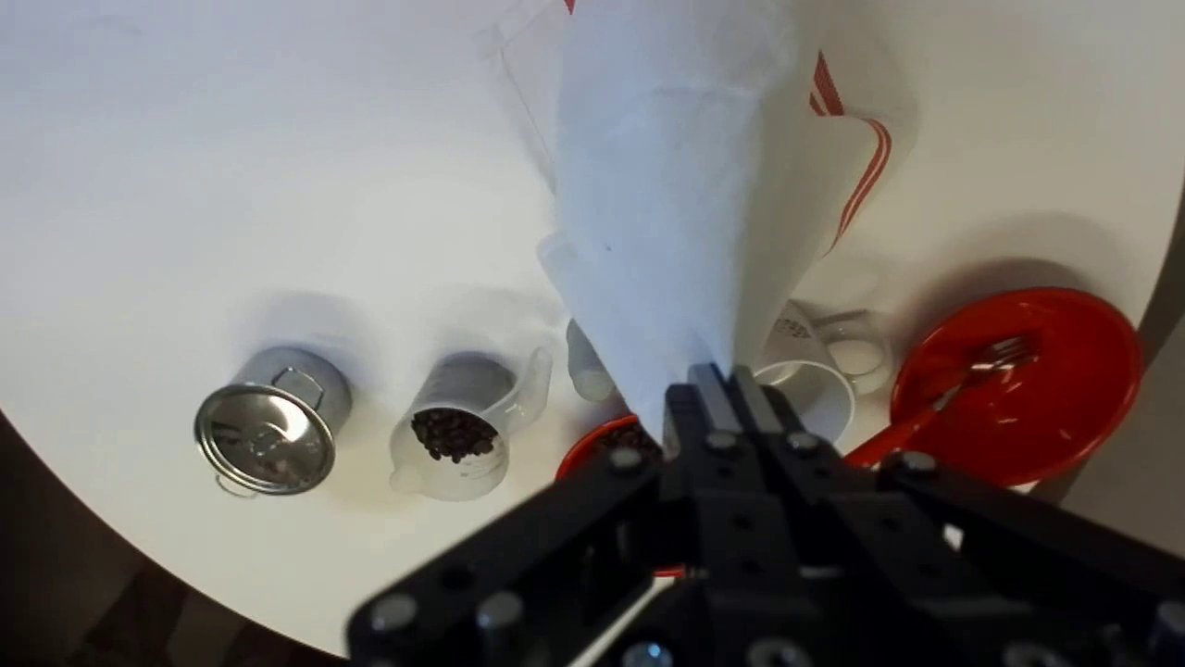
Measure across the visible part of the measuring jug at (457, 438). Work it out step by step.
True size ≈ 11.8 cm
Edge pixels: (424, 496), (503, 359)
Size in the image = √((503 − 424)² + (496 − 359)²) = 158 px
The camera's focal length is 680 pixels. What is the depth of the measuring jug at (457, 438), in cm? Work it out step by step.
Depth = focal length × true size / size in the image = 680 × 11.8 / 158 = 50.8 cm
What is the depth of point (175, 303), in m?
0.510
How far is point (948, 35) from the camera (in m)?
0.424
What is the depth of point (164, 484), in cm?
59.5
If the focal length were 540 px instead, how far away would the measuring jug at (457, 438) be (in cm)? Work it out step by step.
Depth = focal length × true size / size in the image = 540 × 11.8 / 158 = 40.3 cm
